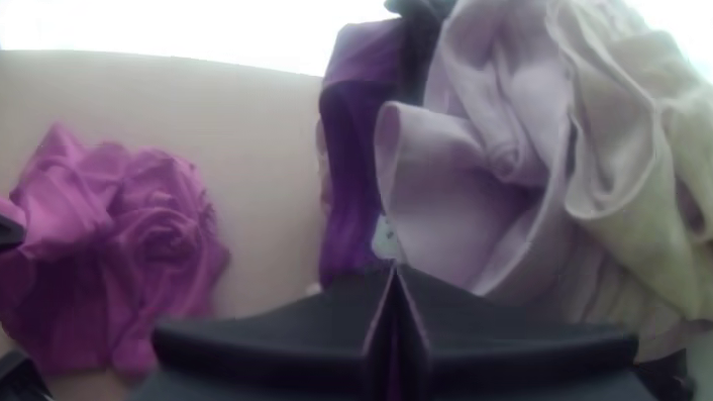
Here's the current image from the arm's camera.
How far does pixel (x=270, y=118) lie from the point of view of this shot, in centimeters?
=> 36.6 cm
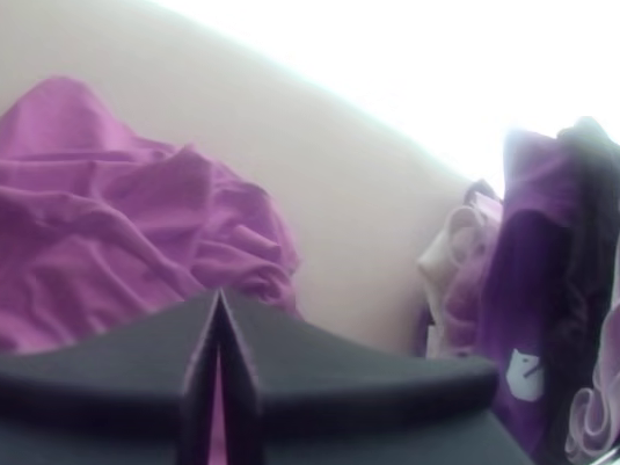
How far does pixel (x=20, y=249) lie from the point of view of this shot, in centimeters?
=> 17.9 cm
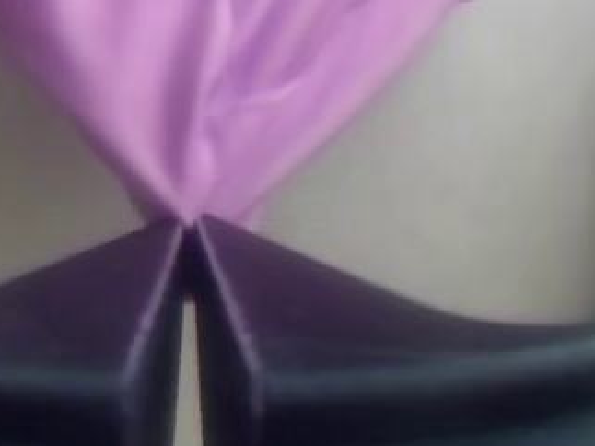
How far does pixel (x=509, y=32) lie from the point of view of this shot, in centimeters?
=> 23.2 cm
